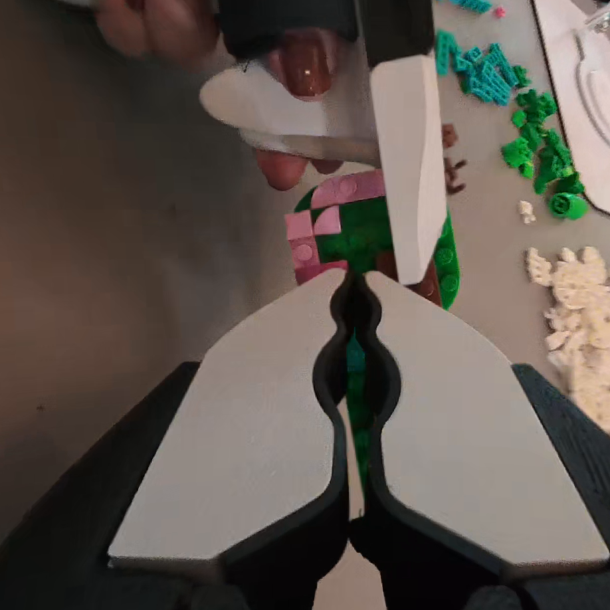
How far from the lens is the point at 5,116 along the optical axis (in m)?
0.160

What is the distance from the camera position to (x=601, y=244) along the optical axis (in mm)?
389

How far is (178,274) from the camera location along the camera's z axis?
177mm

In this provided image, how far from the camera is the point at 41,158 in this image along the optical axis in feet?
0.532

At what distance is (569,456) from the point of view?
74mm

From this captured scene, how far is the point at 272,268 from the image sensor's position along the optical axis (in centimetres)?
19.9

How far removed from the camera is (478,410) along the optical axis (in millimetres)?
83

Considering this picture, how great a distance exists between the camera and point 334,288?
117 millimetres

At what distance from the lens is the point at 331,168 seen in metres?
0.172
